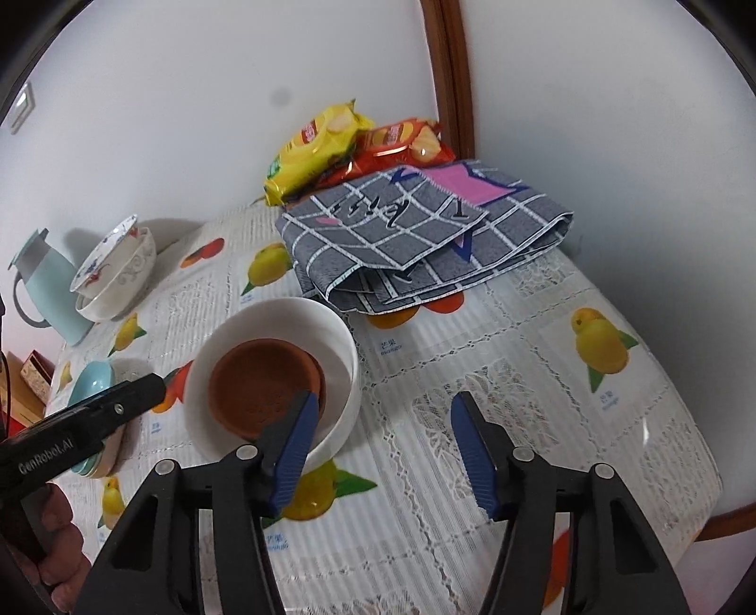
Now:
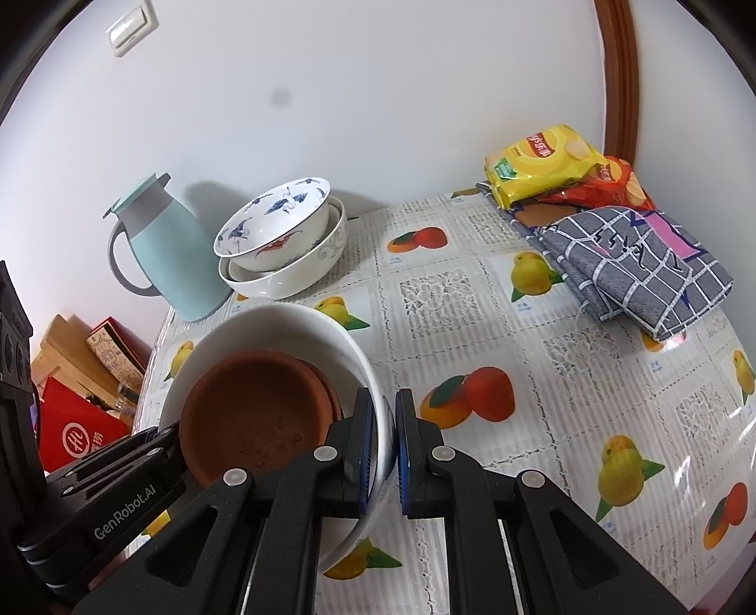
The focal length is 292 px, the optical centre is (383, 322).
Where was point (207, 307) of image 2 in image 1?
[80, 332]
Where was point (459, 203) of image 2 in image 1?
[253, 208]
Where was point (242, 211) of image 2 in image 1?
[96, 250]
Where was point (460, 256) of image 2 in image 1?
[220, 260]
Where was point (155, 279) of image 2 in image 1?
[45, 313]
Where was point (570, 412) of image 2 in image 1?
hidden
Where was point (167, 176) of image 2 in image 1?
[45, 230]
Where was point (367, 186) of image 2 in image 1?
[184, 210]
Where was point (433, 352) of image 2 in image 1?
[171, 349]
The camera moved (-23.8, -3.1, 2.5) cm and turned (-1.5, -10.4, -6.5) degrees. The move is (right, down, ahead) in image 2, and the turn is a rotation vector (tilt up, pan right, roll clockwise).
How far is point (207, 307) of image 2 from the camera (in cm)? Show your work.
In image 1: (80, 332)
Lens distortion: too large to triangulate
Estimated depth ≈ 40.5 cm
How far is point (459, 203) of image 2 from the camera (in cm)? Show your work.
In image 1: (253, 208)
Lens distortion: too large to triangulate
Estimated depth ≈ 43.4 cm
